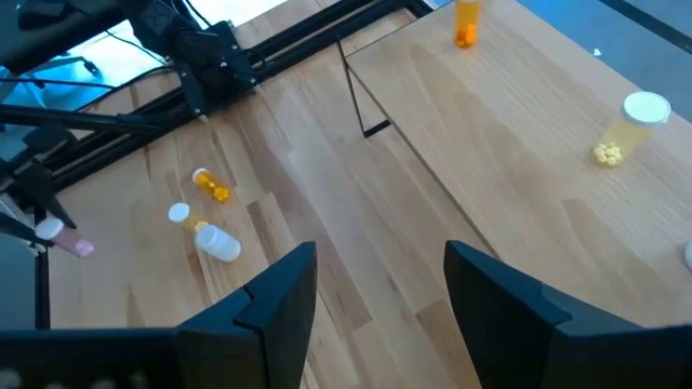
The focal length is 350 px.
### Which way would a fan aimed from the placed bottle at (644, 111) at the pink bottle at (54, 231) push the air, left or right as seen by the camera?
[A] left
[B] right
[A] left

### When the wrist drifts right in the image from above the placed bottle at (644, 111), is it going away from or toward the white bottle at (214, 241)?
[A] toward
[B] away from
[B] away from

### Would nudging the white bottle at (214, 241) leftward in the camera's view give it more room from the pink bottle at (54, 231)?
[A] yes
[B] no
[B] no

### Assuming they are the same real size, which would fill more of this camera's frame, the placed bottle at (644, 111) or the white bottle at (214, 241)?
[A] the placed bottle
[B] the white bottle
[A] the placed bottle

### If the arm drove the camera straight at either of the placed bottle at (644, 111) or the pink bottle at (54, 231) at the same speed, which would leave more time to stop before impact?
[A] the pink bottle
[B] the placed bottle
[A] the pink bottle

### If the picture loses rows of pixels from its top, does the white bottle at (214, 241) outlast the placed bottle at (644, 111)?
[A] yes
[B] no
[A] yes

